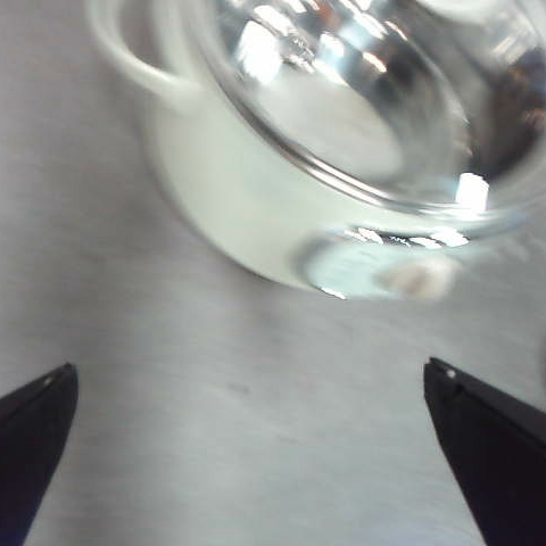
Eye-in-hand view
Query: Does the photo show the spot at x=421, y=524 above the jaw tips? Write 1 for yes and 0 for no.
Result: 0.
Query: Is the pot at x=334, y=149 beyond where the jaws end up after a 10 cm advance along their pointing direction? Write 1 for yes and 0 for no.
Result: 1
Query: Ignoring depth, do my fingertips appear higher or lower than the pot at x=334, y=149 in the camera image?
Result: In the camera image, the fingertips appear lower than the pot at x=334, y=149.
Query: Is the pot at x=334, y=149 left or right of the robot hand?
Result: Right, I think.
